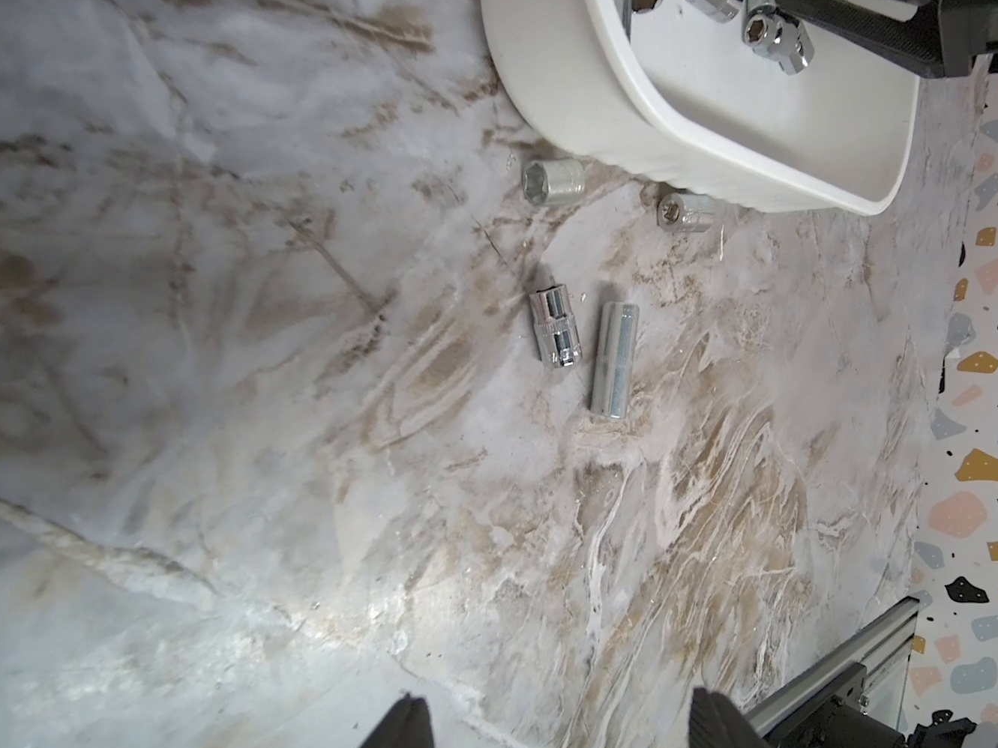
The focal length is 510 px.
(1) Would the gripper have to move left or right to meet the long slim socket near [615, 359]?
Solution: The long slim socket near [615, 359]? right.
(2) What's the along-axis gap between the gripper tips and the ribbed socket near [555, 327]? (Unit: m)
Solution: The ribbed socket near [555, 327] is 0.131 metres ahead.
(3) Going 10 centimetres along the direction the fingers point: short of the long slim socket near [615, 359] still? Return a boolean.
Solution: True
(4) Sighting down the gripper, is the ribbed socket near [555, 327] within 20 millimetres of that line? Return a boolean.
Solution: False
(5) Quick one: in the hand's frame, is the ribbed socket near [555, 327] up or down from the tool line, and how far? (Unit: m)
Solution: Move the gripper 0.034 metres up.
